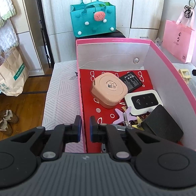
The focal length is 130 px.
Q: If I drew a straight line from the battery @ (132, 81) to the pink box @ (184, 90), how long would it be?
(A) 29.0 cm (B) 59.8 cm (C) 6.8 cm (D) 14.0 cm
A: (D) 14.0 cm
Q: Nearer to camera: the bare red liner @ (88, 93), or the pink box @ (184, 90)?
(A) the pink box (B) the bare red liner
A: (A) the pink box
Q: Distance of the router @ (143, 102) relative to the bare red liner @ (88, 93)?
(A) 9.4 cm (B) 13.2 cm
A: (B) 13.2 cm
Q: I'd like to know the width of the peach case @ (108, 90).
(A) 7.2 cm (B) 3.3 cm (C) 34.3 cm (D) 15.7 cm
A: (A) 7.2 cm
